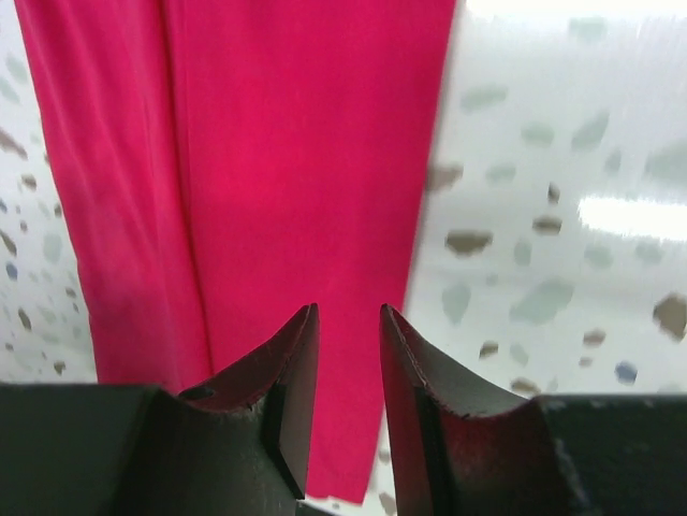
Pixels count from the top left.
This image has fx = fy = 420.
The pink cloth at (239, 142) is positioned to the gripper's left.
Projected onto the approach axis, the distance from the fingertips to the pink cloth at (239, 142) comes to 8.3 centimeters.
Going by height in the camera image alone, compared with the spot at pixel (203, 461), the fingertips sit higher.
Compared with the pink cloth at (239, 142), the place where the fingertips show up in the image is lower.
